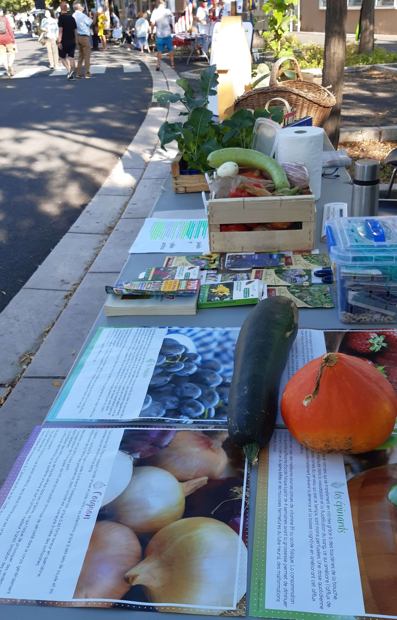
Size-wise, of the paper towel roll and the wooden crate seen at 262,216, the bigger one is the wooden crate.
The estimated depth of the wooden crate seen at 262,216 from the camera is 7 feet.
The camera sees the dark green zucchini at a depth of 5 feet.
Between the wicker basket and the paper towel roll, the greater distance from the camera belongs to the wicker basket.
